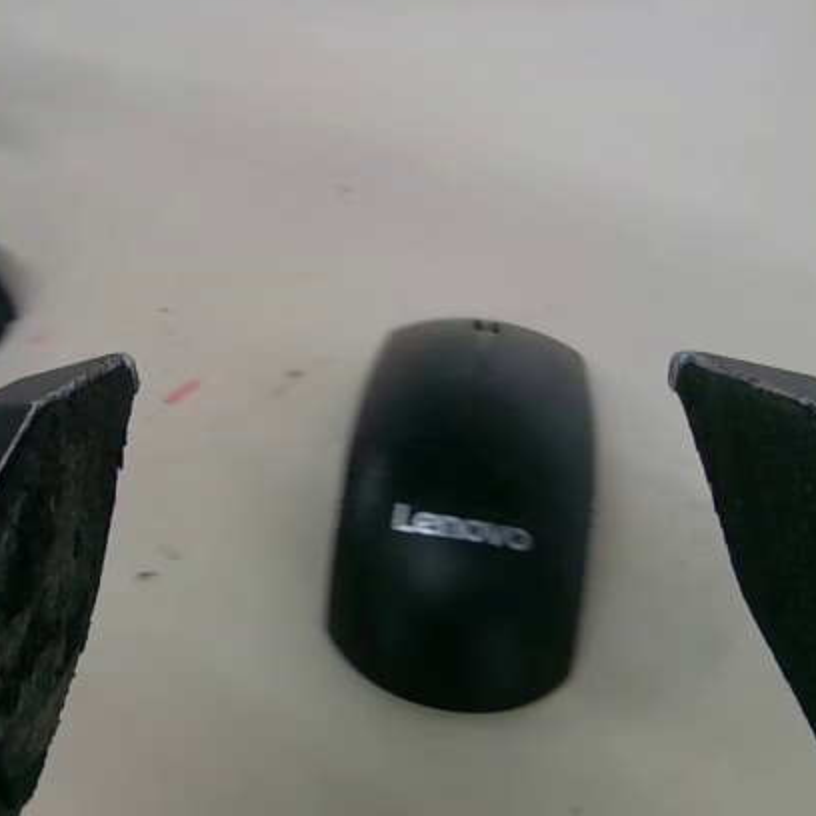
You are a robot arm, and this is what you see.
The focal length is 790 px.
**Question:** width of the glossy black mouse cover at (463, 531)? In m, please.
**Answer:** Approximately 0.05 meters.

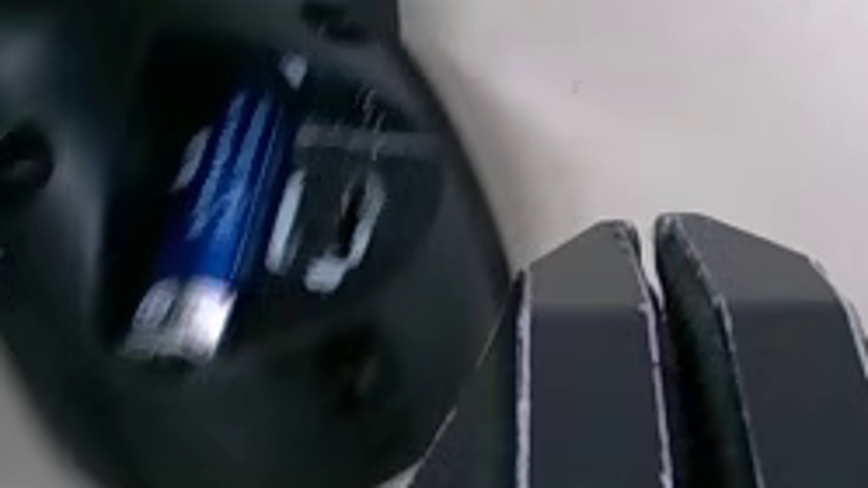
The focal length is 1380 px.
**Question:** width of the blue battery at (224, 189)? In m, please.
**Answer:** Approximately 0.01 meters.

